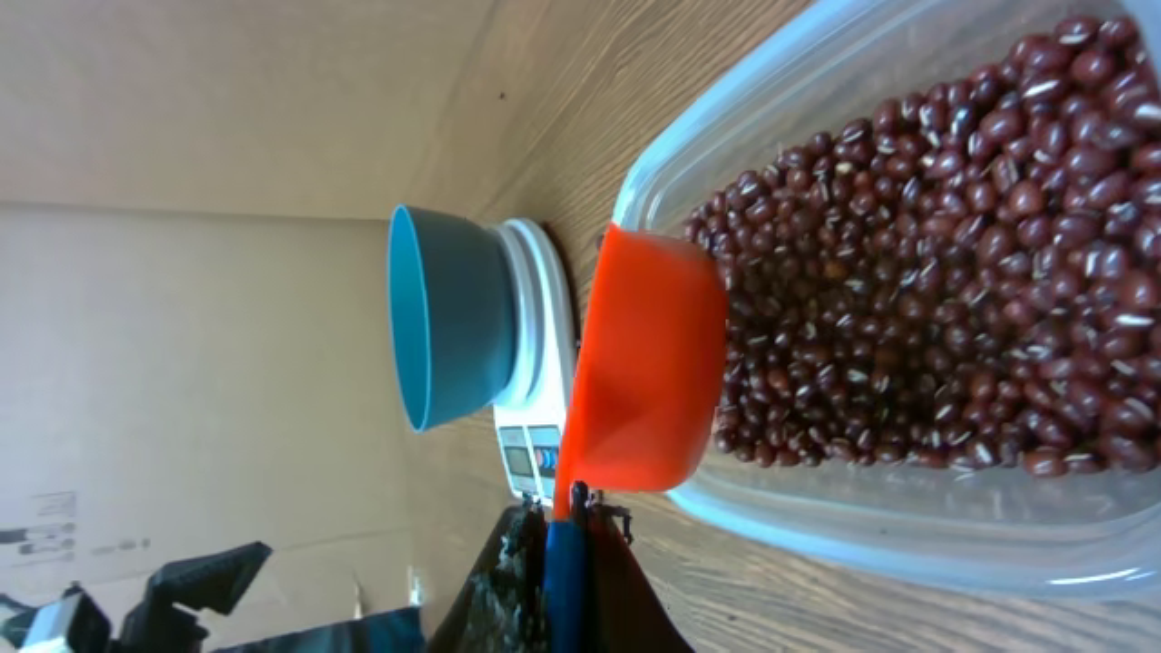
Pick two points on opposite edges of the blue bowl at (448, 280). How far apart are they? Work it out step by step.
Physical size ≈ 13.8 cm
Edge pixels: (445, 215), (459, 416)
Apparent size = √((459 − 445)² + (416 − 215)²) = 201 px
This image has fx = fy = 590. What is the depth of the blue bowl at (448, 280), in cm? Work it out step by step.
Distance from the camera = focal length × physical size / apparent size = 590 × 13.8 / 201 = 40.5 cm
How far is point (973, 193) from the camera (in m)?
0.131
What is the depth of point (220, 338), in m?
1.036
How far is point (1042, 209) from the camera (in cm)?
12.2
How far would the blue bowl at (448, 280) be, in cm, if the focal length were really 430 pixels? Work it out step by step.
Distance from the camera = focal length × physical size / apparent size = 430 × 13.8 / 201 = 29.5 cm
